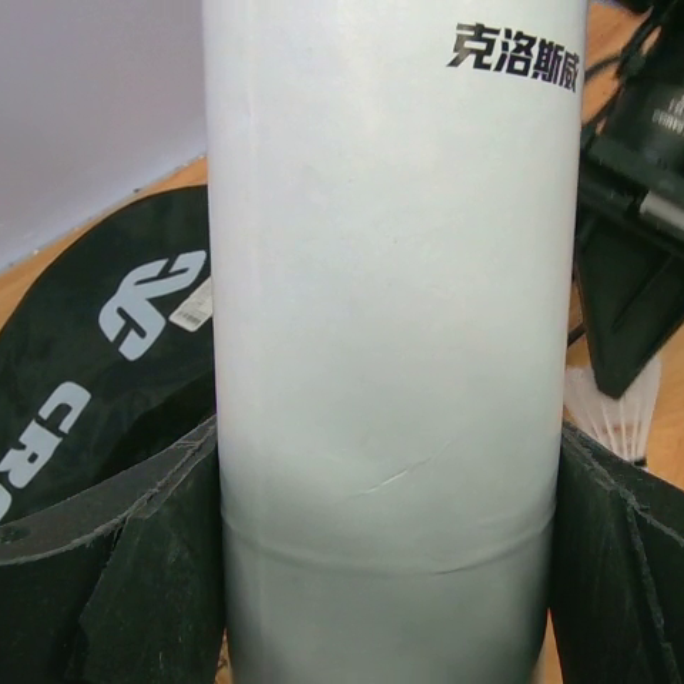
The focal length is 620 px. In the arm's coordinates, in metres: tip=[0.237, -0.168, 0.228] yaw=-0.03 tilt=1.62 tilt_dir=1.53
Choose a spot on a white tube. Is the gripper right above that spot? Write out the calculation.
White tube: pixel (395, 285)
Spot straight below the gripper: (391, 420)
Error right in the image ~ 0.011 m
Error up in the image ~ -0.025 m (measured parallel to the ground, though from here the point appears above the landing spot)
Image right, in the arm's axes = (cos(yaw), sin(yaw)) = (cos(-0.03), sin(-0.03)) = (1.000, -0.030)
Image up, in the arm's axes = (-sin(yaw), cos(yaw)) = (0.030, 1.000)
Move = error right * image right + error up * image up = 0.011 * (1.000, -0.030) + (-0.025) * (0.030, 1.000) = (0.010, -0.025) m
Target = tip + move = (0.237, -0.168) + (0.010, -0.025) = (0.247, -0.193) m
Length of the move = sqrt(0.010**2 + (-0.025)**2) = 0.027 m
Lined up (within 0.02 m)? 0.027 >= 0.02, so no
